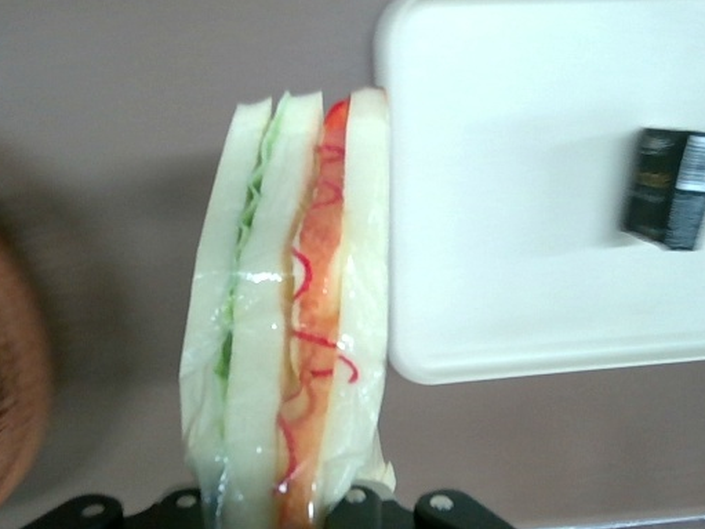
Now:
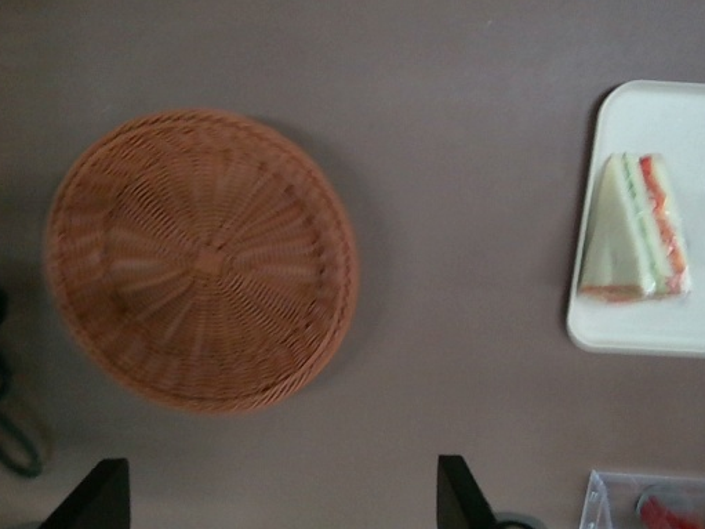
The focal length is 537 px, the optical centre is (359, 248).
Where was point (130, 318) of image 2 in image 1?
out of view
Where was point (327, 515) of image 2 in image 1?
out of view
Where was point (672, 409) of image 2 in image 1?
[556, 444]
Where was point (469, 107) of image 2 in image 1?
[190, 52]
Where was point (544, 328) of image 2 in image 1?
hidden
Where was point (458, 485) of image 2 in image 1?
on the gripper
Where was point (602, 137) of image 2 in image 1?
[396, 79]
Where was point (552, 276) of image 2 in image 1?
hidden
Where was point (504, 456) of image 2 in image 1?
out of view
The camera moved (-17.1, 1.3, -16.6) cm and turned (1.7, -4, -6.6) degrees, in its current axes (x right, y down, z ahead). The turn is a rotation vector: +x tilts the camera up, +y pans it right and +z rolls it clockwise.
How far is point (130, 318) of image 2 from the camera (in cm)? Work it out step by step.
In image 1: out of view, so can't triangulate
Depth ≈ 54.6 cm
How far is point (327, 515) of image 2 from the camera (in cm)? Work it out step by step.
In image 1: out of view, so can't triangulate
Depth ≈ 61.6 cm
